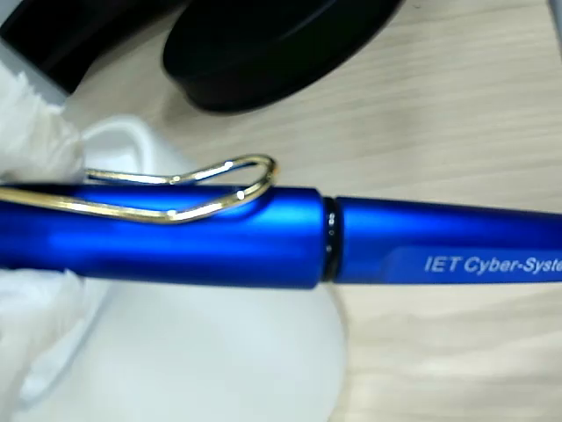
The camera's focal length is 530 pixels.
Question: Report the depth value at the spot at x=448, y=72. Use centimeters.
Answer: 18.4 cm

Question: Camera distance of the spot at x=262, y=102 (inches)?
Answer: 9.5 in

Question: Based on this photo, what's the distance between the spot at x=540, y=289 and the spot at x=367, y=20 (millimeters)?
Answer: 147 mm

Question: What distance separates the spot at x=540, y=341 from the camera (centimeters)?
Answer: 11.9 cm

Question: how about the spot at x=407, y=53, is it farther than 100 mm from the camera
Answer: Yes

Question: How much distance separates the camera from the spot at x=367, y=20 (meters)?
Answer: 0.218 m

